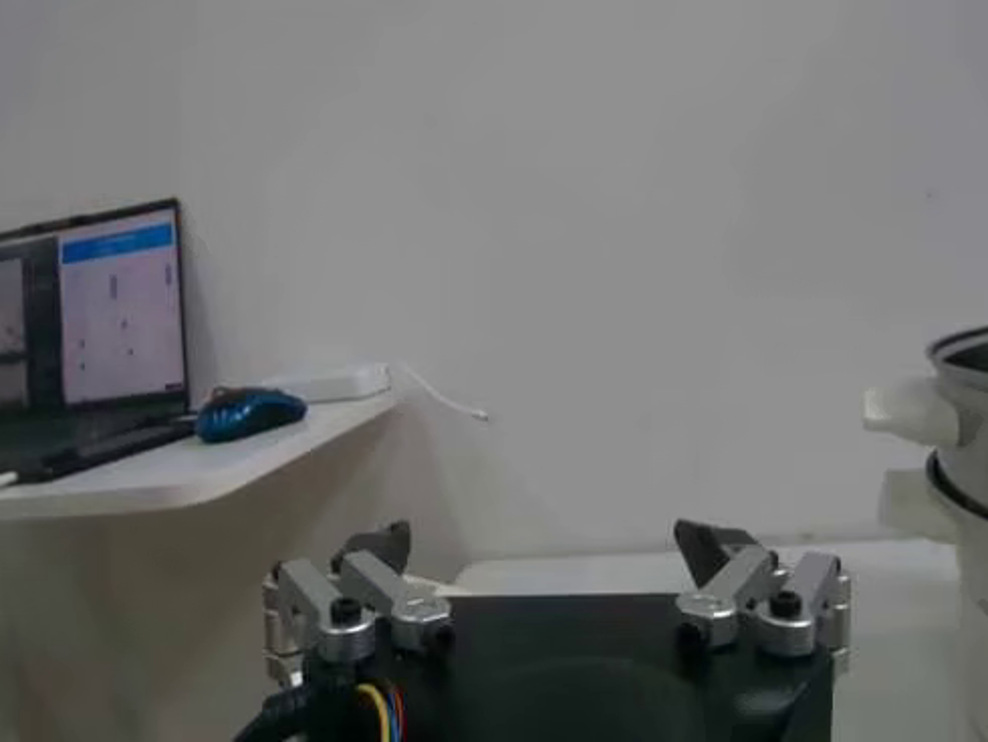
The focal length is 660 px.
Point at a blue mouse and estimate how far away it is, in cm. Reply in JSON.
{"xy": [247, 410], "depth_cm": 52.5}
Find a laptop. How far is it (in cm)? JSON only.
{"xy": [67, 390], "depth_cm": 76.4}
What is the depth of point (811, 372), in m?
0.639
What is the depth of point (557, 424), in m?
0.701
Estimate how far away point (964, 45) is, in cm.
57.5
